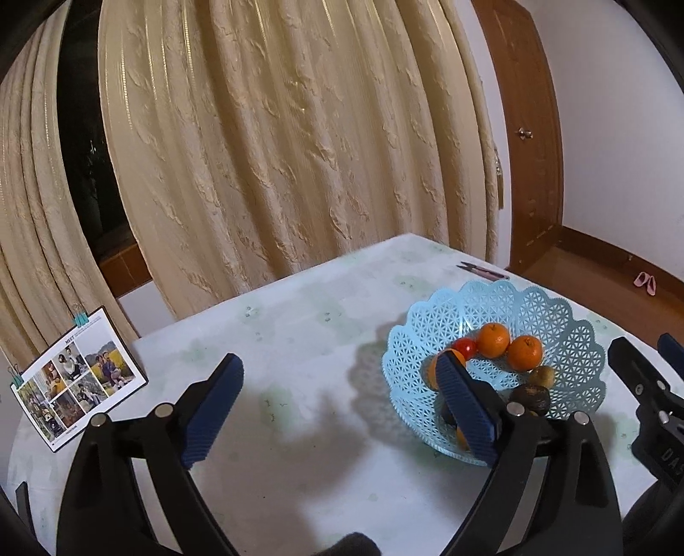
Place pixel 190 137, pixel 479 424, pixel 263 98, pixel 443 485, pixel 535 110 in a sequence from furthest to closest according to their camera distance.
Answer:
pixel 535 110, pixel 263 98, pixel 190 137, pixel 443 485, pixel 479 424

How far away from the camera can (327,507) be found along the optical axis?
154 mm

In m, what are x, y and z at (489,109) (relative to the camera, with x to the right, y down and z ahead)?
(0.721, -0.830, 0.909)

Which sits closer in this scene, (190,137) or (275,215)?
(190,137)

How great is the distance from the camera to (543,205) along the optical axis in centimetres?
140.8

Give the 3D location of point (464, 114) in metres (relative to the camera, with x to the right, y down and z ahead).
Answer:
(0.428, -0.571, 0.690)

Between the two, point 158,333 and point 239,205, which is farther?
point 239,205

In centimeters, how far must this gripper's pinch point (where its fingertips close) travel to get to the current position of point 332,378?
16.8

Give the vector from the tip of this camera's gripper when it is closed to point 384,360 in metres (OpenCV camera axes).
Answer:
(0.039, 0.033, 0.087)

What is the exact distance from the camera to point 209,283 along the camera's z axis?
2.120 ft

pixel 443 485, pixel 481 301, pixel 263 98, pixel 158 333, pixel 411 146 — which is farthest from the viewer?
pixel 411 146

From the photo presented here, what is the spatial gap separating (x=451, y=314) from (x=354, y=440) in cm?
17.2

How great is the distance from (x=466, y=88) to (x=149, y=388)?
1174 millimetres

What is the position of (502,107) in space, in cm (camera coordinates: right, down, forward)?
(84.7, -91.0, 94.1)

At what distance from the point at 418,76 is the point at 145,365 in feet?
3.312

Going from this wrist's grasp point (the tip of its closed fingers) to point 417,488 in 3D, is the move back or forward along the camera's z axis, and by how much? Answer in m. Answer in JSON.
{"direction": "forward", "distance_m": 0.023}

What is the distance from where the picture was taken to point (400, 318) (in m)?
0.346

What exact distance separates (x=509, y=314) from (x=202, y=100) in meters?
0.767

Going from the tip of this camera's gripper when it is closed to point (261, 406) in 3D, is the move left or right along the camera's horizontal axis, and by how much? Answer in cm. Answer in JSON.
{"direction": "left", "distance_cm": 8.7}

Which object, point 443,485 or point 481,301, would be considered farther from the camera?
point 481,301

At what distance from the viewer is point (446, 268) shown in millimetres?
424

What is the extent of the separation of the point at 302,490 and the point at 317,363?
6.24 inches

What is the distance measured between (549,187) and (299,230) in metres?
1.887

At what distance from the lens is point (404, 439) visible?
0.649ft

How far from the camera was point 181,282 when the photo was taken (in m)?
0.612

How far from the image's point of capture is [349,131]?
2.242 feet

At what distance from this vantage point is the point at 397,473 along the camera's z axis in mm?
170
